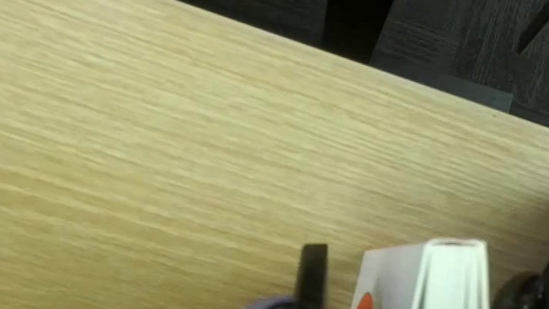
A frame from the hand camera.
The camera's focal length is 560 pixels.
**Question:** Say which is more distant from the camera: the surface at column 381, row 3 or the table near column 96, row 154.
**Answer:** the surface at column 381, row 3

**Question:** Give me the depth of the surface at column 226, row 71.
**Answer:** about 22.3cm

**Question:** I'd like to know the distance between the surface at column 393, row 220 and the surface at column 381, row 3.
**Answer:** about 53.4cm

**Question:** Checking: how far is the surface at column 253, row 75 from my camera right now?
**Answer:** about 22.3cm

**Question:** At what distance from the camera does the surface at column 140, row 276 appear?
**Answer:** about 20.8cm

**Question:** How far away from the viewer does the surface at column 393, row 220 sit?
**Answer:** about 21.0cm

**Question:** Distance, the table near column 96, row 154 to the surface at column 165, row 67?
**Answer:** about 4.1cm

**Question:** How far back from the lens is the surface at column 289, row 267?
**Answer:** about 20.7cm

